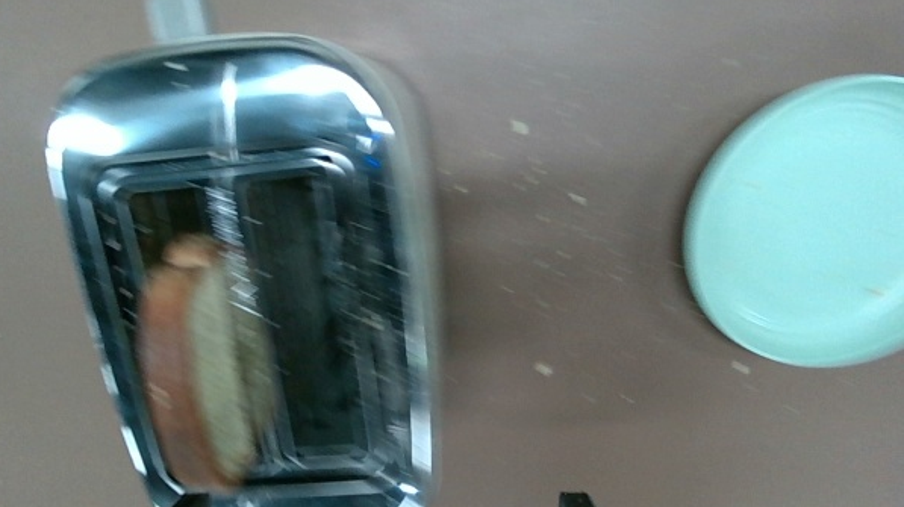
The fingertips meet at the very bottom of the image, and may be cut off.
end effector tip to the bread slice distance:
10.5 centimetres
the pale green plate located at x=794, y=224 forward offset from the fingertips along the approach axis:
25.3 centimetres
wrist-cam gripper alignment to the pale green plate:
right 27.0 centimetres, up 8.2 centimetres
